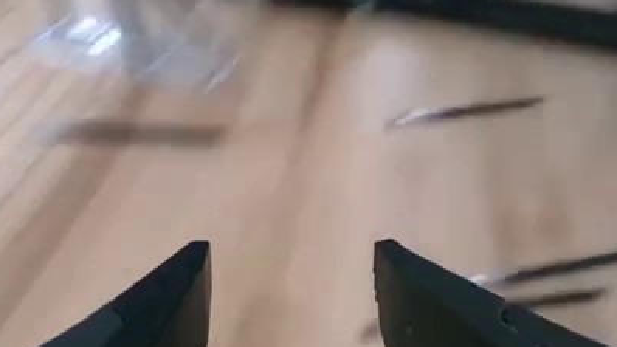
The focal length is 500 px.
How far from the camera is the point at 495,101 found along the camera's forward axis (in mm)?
452

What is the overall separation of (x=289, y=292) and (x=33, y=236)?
0.151 meters

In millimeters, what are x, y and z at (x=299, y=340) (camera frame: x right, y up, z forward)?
(-5, -84, 253)

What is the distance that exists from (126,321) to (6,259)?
23.9cm

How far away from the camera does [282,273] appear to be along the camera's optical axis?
0.282m

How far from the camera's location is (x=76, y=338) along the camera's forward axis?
6.2 centimetres

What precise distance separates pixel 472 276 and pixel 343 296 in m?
0.080

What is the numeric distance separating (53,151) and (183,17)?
0.735 feet

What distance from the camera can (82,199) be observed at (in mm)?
300

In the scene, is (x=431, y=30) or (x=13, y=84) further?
(x=431, y=30)

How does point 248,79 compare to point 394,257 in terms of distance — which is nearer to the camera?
point 394,257

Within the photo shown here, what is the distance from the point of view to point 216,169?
1.108 feet

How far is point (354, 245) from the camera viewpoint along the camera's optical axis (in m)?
0.306

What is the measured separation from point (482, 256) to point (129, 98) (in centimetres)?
27.8

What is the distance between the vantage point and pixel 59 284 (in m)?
0.253

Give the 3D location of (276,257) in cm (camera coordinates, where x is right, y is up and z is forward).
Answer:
(-1.9, -4.9, 29.0)

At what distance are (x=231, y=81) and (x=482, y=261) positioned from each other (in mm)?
239

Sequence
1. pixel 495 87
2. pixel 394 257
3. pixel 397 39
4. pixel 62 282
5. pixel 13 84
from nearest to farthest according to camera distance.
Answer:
1. pixel 394 257
2. pixel 62 282
3. pixel 13 84
4. pixel 495 87
5. pixel 397 39

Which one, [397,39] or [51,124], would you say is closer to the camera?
[51,124]

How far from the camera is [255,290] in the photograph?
0.271 m

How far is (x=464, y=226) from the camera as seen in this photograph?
0.332 m

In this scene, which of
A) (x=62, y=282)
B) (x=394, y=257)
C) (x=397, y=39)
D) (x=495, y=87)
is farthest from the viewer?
(x=397, y=39)

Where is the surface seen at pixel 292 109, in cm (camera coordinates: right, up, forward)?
(-1.4, 5.1, 40.4)
